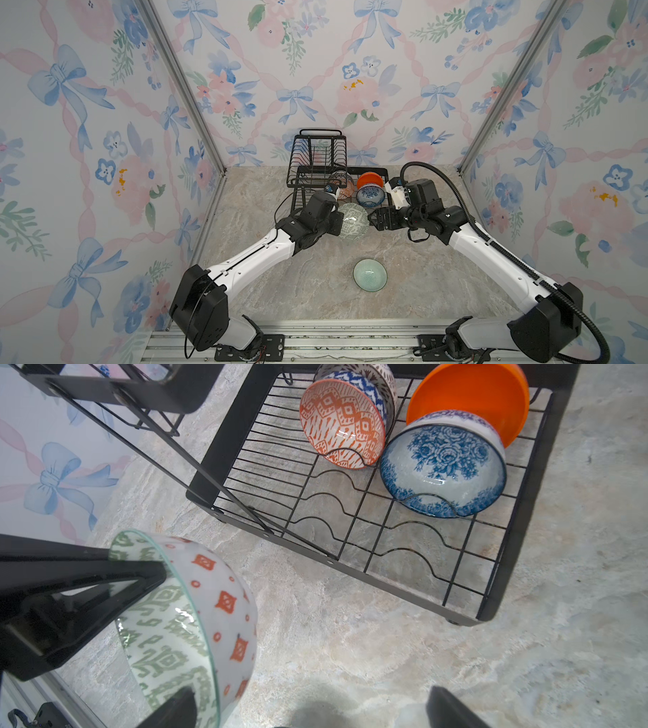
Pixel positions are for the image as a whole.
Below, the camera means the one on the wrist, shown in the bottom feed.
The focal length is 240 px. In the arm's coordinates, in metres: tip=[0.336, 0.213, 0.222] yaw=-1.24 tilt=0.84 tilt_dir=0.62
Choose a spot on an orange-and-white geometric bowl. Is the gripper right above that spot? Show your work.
Orange-and-white geometric bowl: pixel (344, 428)
Spot straight below the gripper: (370, 668)
Error right in the image: about -0.014 m
Error up in the image: about 0.304 m
Image right, in the arm's axes = (cos(yaw), sin(yaw)) = (cos(-1.24), sin(-1.24)) = (0.325, -0.946)
Image up, in the arm's axes = (-sin(yaw), cos(yaw)) = (0.946, 0.325)
Move = error right * image right + error up * image up = -0.014 * (0.325, -0.946) + 0.304 * (0.946, 0.325) = (0.283, 0.112) m
Target = tip + move = (0.336, 0.213) + (0.283, 0.112) = (0.619, 0.325) m
Distance to move = sqrt(0.283^2 + 0.112^2) = 0.304 m
Lined up (within 0.02 m)? 0.304 >= 0.02, so no
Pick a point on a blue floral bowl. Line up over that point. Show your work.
Blue floral bowl: pixel (444, 468)
Spot straight below the gripper: (370, 668)
Error right in the image: about 0.102 m
Error up in the image: about 0.207 m
Image right, in the arm's axes = (cos(yaw), sin(yaw)) = (cos(-1.24), sin(-1.24)) = (0.325, -0.946)
Image up, in the arm's axes = (-sin(yaw), cos(yaw)) = (0.946, 0.325)
Move = error right * image right + error up * image up = 0.102 * (0.325, -0.946) + 0.207 * (0.946, 0.325) = (0.229, -0.029) m
Target = tip + move = (0.336, 0.213) + (0.229, -0.029) = (0.565, 0.184) m
Distance to move = sqrt(0.229^2 + (-0.029)^2) = 0.231 m
Lined up to begin with (within 0.02 m)? 0.231 >= 0.02, so no
